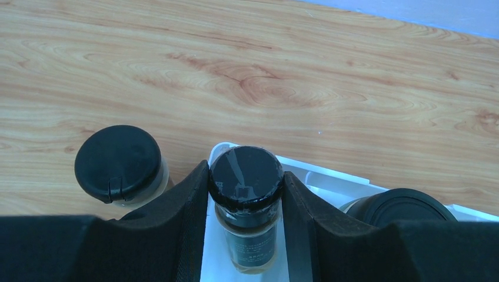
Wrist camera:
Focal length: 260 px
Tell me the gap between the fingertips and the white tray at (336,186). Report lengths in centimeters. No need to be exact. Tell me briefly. The Euclidean distance from the gripper fingertips to the white tray at (336,186) is 11 centimeters.
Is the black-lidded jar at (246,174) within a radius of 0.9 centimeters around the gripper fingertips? No
